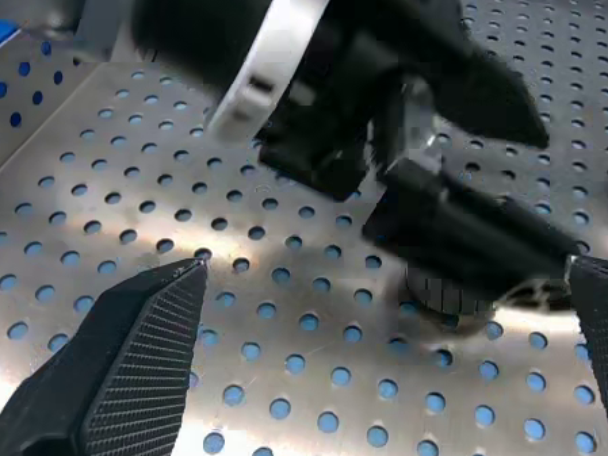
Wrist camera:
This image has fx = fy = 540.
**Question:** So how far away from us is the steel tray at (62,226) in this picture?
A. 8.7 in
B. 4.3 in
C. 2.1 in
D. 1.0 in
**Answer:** A. 8.7 in

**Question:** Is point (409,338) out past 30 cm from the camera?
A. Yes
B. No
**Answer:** B. No

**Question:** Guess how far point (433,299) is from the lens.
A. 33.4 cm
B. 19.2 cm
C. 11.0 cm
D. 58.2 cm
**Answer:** B. 19.2 cm

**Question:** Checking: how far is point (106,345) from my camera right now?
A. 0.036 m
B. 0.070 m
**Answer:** B. 0.070 m

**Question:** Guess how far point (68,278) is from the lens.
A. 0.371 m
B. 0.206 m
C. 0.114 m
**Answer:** B. 0.206 m

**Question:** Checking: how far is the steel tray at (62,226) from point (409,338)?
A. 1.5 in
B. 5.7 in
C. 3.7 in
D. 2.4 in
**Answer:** B. 5.7 in

